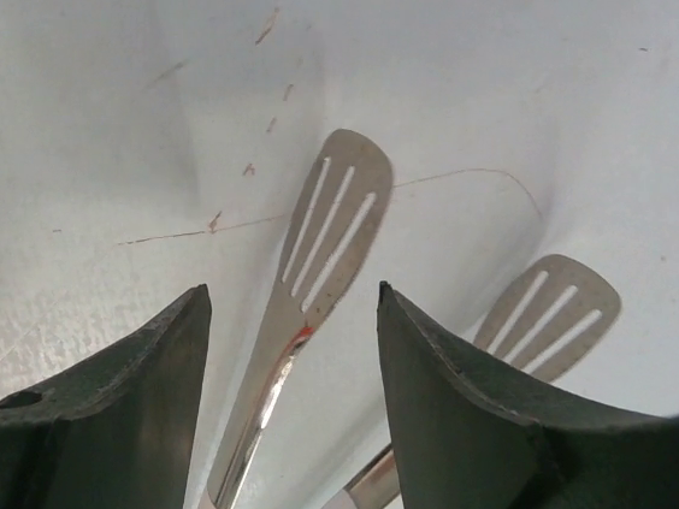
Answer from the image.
Q: For pixel (222, 55) and pixel (548, 143), which is farther from the camera? Tell me briefly.
A: Pixel (548, 143) is more distant.
Q: Now determine: pixel (220, 183) or pixel (173, 438), which is farther from the camera? Tell me briefly.
A: Pixel (220, 183) is the farther one.
Q: What depth does the camera see pixel (490, 5) at? No need to be exact. Tell me briefly.
A: It's roughly 174 mm from the lens.
